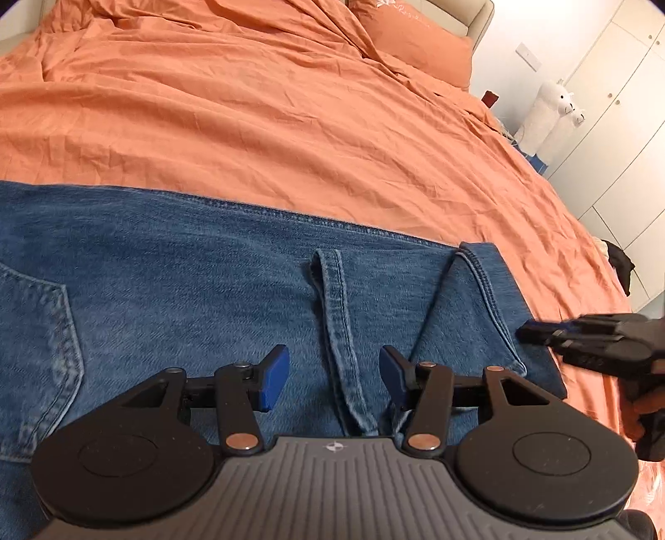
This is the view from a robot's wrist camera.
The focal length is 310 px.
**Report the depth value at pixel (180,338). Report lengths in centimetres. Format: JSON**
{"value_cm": 15.9}

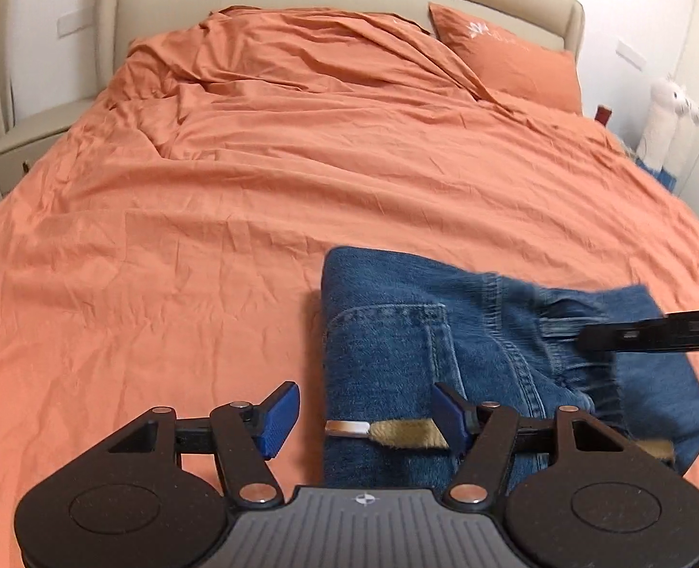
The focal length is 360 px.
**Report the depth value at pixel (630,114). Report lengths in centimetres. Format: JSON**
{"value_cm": 145.1}

